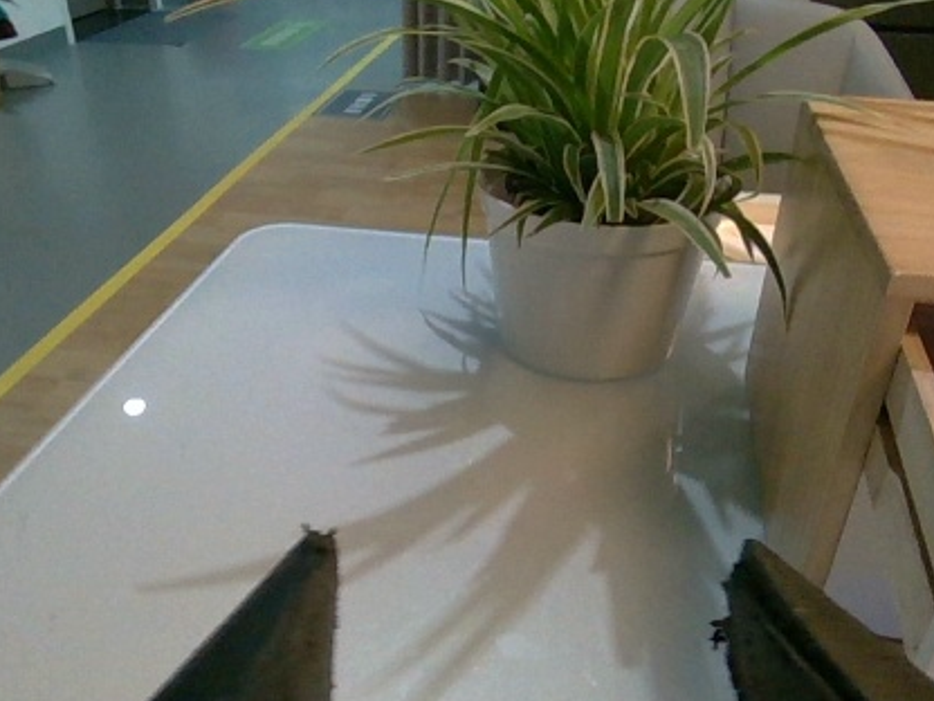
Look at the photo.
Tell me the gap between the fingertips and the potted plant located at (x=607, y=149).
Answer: Around 16.3 inches
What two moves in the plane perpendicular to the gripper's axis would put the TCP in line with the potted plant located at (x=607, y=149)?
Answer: 3.2 inches to the right / 2.6 inches down
